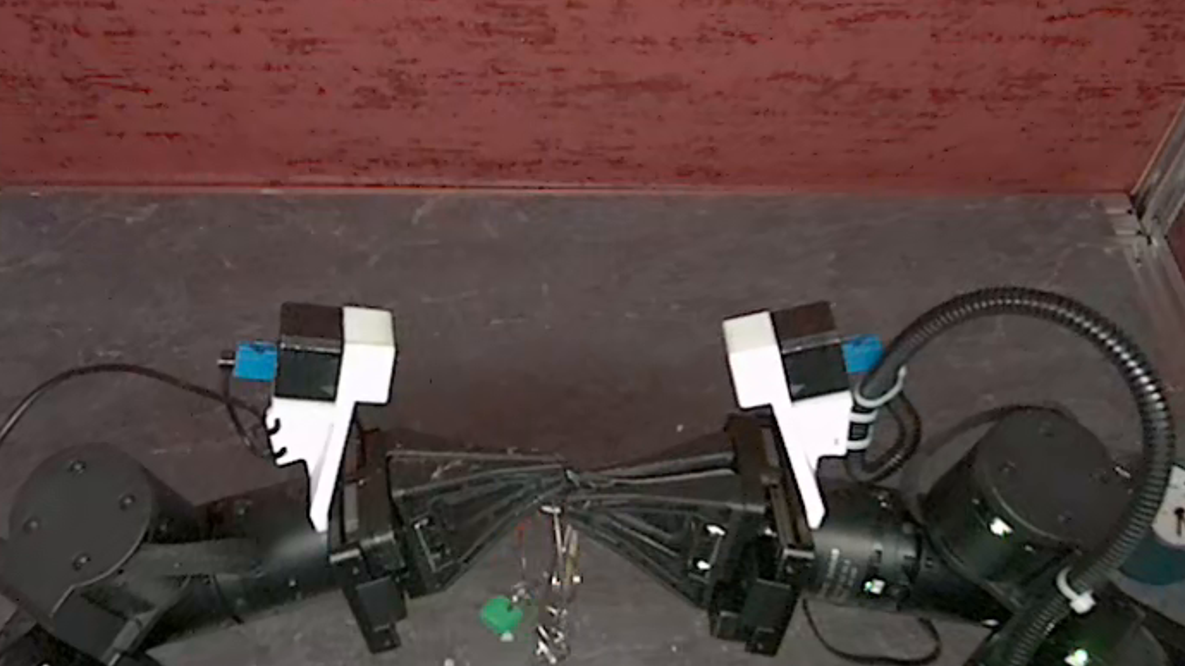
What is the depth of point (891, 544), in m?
0.550
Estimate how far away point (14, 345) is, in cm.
113.8
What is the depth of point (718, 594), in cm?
55.7
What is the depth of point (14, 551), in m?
0.476
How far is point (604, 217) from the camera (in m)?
1.231
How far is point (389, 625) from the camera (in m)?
0.527
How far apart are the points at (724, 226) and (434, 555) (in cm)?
74.0
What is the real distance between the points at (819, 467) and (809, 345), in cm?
7.3
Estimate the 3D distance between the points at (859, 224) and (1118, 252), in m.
0.253
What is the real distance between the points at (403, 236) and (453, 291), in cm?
8.9
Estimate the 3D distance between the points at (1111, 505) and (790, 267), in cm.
70.5
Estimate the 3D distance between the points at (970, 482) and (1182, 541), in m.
0.568
